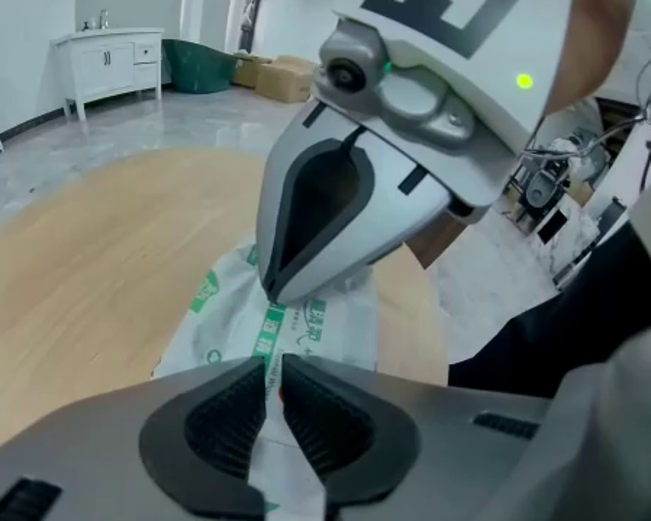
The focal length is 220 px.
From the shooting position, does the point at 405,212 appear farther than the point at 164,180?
No

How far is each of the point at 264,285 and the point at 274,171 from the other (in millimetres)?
69

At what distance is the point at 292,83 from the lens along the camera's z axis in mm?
2459

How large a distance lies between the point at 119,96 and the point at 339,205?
129.84 inches

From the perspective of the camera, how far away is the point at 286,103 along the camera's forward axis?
2.63 meters

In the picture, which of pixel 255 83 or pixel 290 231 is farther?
pixel 255 83

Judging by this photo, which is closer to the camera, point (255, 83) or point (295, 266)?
point (295, 266)

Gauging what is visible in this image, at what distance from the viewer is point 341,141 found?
0.365ft

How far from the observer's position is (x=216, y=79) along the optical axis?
204.8 cm

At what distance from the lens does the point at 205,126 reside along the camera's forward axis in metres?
1.40

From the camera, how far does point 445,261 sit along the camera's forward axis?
1272 millimetres

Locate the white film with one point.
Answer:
(290, 470)

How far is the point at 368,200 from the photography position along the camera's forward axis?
4.35 inches

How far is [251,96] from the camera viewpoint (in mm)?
2472

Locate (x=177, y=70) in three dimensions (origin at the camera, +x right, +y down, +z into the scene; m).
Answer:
(-1.597, -2.266, 1.643)

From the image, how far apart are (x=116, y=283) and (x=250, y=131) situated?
187.9 centimetres

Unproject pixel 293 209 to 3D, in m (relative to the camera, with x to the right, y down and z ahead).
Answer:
(-0.018, -0.030, 0.125)

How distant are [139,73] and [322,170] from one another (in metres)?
2.71
